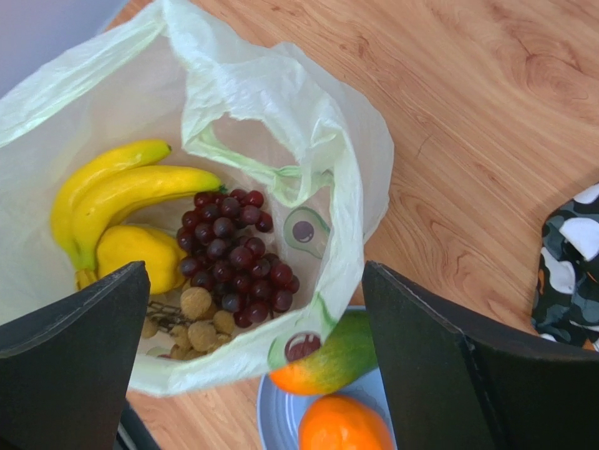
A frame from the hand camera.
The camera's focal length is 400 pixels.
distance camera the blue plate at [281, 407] Roughly 402 millimetres from the viewpoint.
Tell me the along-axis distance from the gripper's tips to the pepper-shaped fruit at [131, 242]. Estimated 159 millimetres.
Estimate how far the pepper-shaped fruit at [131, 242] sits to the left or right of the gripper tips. Should be 123 millimetres left.
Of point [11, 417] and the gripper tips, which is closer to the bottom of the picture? Point [11, 417] is nearer the bottom of the picture than the gripper tips.
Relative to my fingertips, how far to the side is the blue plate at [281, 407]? 27 millimetres right, approximately.
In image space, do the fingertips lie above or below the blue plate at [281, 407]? In the frame, the fingertips are above the blue plate at [281, 407].
